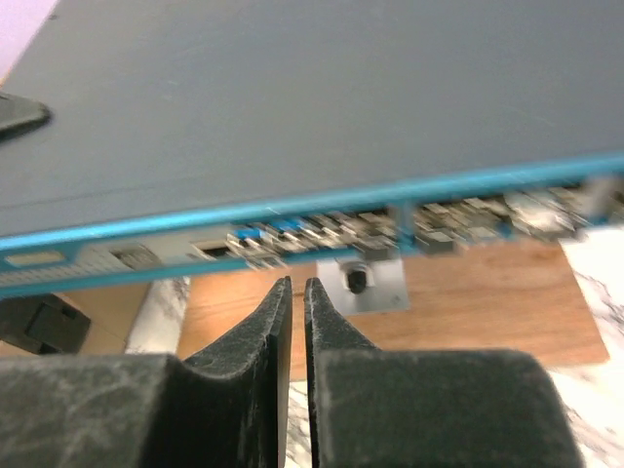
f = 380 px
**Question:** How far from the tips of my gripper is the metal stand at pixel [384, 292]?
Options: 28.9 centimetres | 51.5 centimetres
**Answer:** 28.9 centimetres

